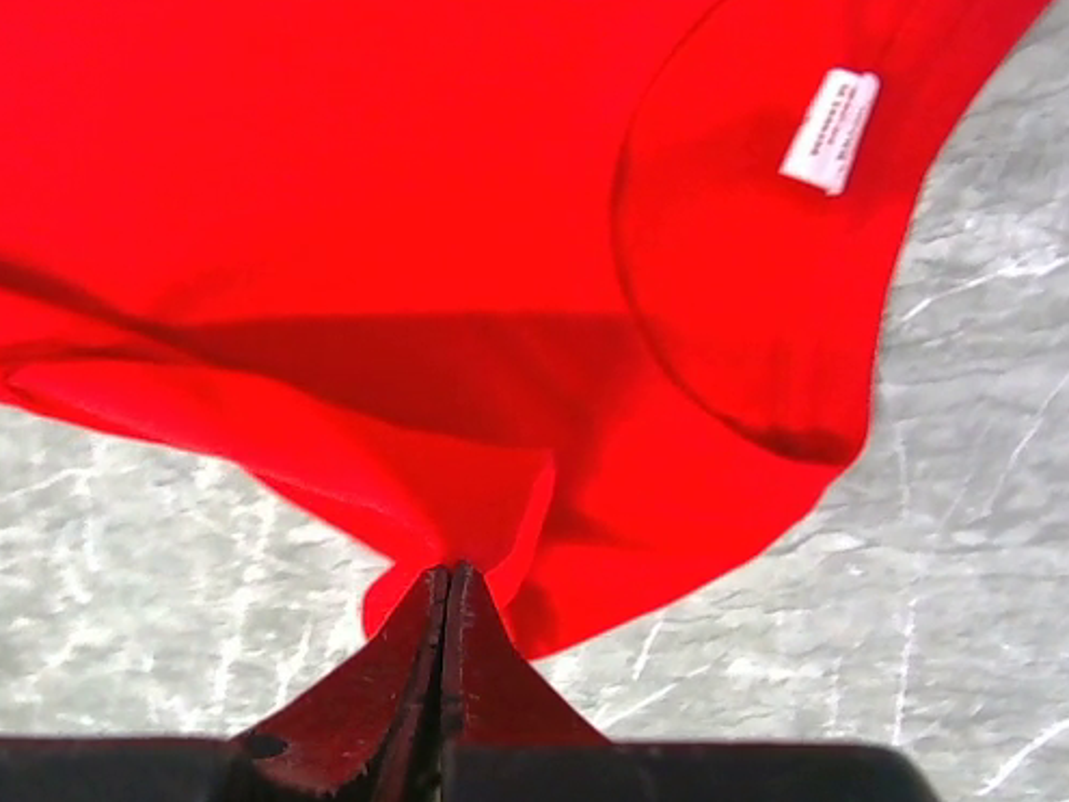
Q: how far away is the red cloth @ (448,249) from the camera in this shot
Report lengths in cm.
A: The red cloth @ (448,249) sits about 24.4 centimeters away.
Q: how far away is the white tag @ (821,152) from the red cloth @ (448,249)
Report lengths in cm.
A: Straight line: 10.1 centimeters.
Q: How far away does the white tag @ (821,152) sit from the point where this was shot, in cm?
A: Roughly 20.8 centimeters from the viewpoint.
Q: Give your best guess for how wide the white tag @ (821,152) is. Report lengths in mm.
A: It measures about 14 millimeters.
